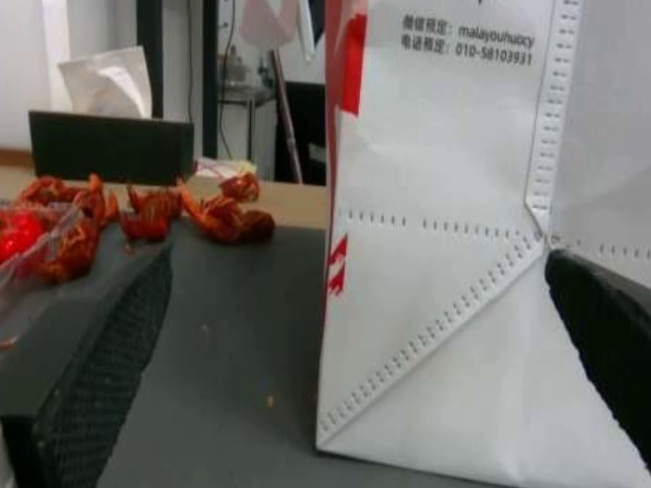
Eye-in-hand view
The depth offset of the point at [270, 379] relative to the point at [283, 468] is 2.5 inches.
Measured from the camera, the closer of the point at [575, 455] and the point at [236, 281] is the point at [575, 455].
